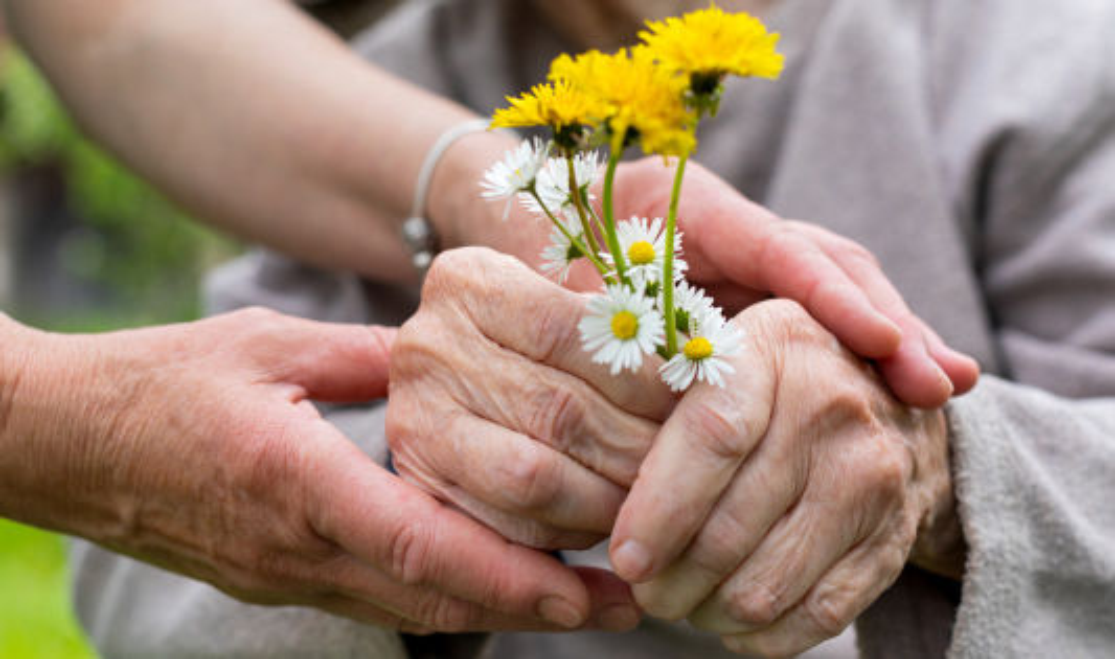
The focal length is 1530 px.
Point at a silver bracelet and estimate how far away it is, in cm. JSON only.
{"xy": [417, 218], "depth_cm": 63.7}
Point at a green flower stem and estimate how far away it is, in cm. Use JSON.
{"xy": [670, 262], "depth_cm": 41.7}
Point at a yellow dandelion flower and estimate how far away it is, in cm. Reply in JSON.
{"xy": [632, 97], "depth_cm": 39.0}
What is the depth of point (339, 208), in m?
0.679
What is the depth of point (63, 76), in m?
0.747
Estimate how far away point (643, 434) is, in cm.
46.1
